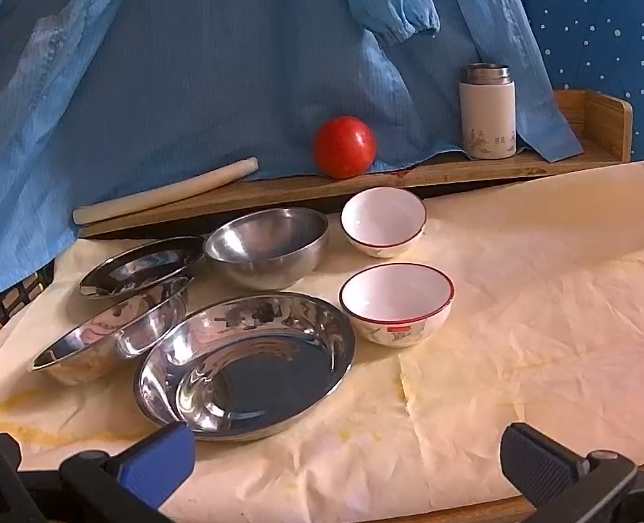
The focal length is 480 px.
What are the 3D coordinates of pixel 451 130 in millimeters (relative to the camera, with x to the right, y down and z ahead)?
(158, -164, 563)

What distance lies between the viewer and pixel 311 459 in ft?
0.85

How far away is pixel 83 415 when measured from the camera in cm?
33.0

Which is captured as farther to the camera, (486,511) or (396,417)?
(396,417)

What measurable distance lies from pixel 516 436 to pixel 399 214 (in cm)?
40.8

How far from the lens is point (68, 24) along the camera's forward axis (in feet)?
1.07

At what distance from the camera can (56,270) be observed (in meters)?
0.54

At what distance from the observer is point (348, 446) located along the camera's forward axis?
0.866 ft

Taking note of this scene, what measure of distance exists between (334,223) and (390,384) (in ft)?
0.89

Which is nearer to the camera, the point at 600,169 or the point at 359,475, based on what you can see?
the point at 359,475

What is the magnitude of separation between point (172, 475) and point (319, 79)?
1.603 feet

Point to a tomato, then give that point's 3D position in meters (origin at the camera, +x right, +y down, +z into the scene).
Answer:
(343, 154), at (0.022, -0.115, 0.505)

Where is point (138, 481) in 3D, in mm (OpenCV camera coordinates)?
(-40, 46, 89)

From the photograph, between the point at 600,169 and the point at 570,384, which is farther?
the point at 600,169

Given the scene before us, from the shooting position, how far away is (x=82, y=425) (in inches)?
12.60

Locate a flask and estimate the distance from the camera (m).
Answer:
(487, 111), 0.500 m

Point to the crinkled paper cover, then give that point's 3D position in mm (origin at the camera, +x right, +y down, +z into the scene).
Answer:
(568, 328), at (195, 50, 341)

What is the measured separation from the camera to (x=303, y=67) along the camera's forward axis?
1.678ft

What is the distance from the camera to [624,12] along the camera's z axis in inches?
18.44

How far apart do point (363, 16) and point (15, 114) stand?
0.33 meters
